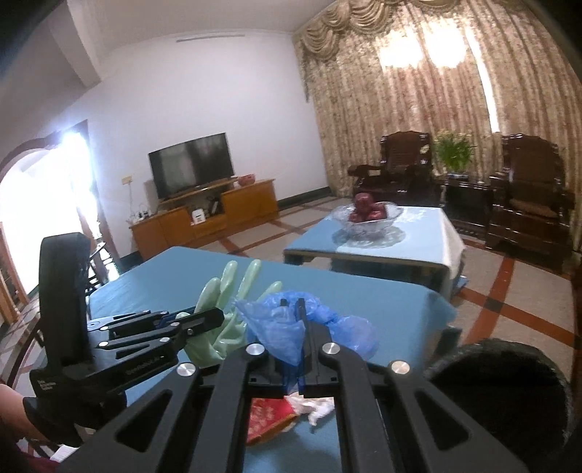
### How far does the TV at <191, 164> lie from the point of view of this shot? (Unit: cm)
about 260.4 centimeters

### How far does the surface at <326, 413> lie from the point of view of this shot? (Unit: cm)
about 22.9 centimeters

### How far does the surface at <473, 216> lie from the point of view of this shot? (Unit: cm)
about 155.1 centimeters

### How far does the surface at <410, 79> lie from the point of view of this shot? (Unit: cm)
about 185.4 centimeters

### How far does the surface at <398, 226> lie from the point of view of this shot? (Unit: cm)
about 80.2 centimeters

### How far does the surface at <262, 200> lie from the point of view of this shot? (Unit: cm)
about 309.7 centimeters

